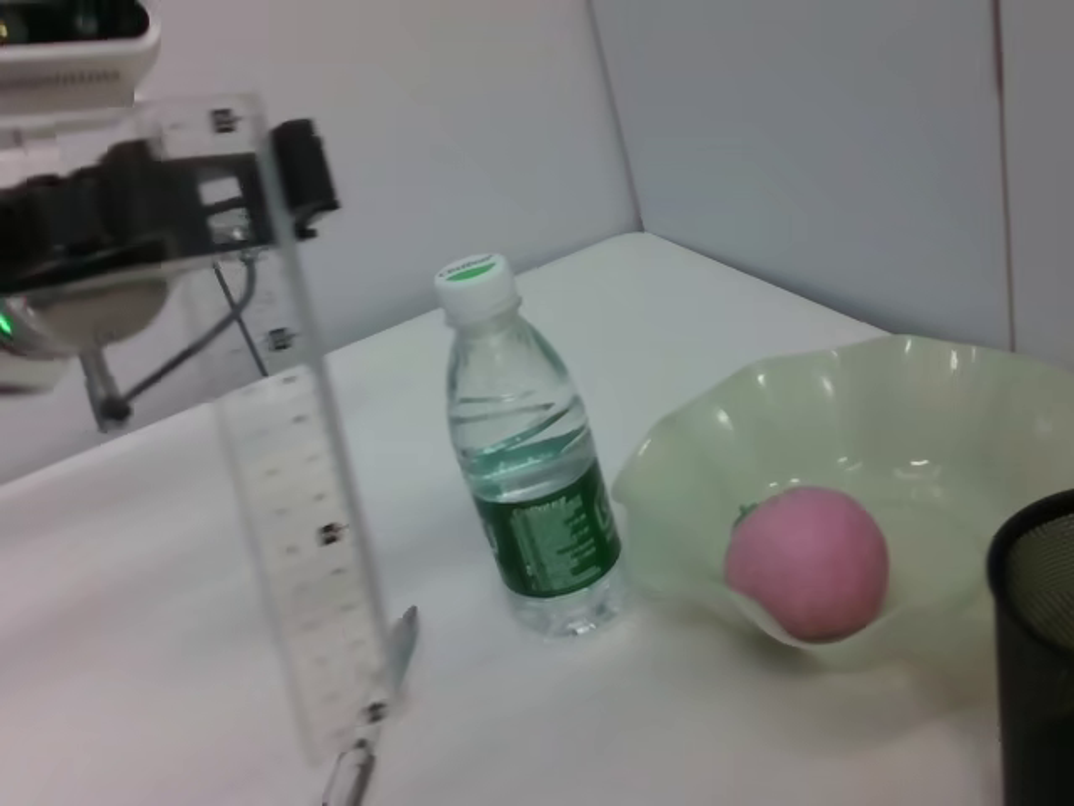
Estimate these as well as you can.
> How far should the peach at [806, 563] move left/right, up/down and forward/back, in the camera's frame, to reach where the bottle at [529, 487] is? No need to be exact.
11 cm left, 3 cm up and 3 cm forward.
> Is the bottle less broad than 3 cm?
No.
